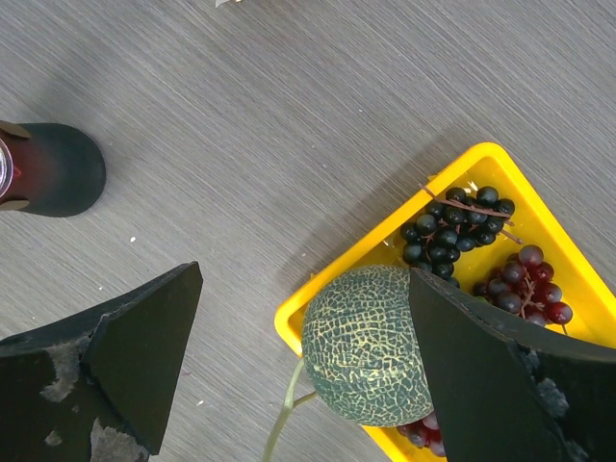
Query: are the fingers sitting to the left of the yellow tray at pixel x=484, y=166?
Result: yes
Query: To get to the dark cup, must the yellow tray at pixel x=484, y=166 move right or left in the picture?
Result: left
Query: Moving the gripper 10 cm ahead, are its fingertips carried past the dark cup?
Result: no
